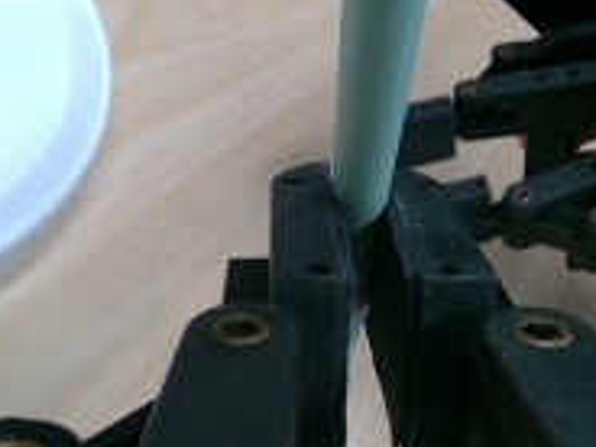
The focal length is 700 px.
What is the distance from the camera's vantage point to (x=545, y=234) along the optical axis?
0.203 metres

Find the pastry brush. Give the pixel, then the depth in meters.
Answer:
[387,17], 0.077 meters

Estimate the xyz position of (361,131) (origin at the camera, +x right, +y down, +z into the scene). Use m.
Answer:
(0.008, -0.012, 0.091)

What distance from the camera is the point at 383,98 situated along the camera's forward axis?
0.283 feet

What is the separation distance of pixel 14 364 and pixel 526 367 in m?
0.151

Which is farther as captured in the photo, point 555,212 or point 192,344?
point 555,212

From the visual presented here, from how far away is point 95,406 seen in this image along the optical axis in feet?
0.617

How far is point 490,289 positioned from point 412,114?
154 millimetres

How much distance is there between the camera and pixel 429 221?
0.096m

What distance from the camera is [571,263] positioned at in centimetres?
20.6

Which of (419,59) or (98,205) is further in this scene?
(419,59)

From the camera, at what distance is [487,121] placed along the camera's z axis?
23.0 cm

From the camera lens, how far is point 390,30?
79 mm

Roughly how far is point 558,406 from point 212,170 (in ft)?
0.670

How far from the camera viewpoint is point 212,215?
24.4 centimetres

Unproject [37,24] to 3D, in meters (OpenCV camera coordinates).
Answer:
(-0.088, -0.067, 0.236)

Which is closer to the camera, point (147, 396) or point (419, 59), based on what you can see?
point (147, 396)

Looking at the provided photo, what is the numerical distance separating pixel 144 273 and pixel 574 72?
15.1 cm
